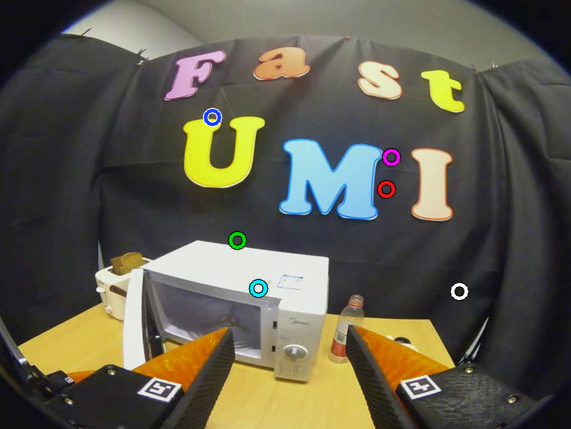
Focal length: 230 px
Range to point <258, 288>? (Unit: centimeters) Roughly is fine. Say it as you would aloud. forty centimetres
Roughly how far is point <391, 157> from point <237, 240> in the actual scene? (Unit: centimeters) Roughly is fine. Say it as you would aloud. sixty-seven centimetres
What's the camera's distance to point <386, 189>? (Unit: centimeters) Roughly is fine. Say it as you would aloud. seventy-five centimetres
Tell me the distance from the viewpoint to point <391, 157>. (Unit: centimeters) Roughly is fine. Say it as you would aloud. seventy-four centimetres
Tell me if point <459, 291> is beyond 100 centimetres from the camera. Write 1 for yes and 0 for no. 0
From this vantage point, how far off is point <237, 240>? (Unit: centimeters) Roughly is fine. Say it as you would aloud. eighty-four centimetres
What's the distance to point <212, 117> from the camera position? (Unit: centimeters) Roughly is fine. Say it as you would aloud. eighty-three centimetres
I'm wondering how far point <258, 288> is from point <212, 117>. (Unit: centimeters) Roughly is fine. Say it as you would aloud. seventy-nine centimetres
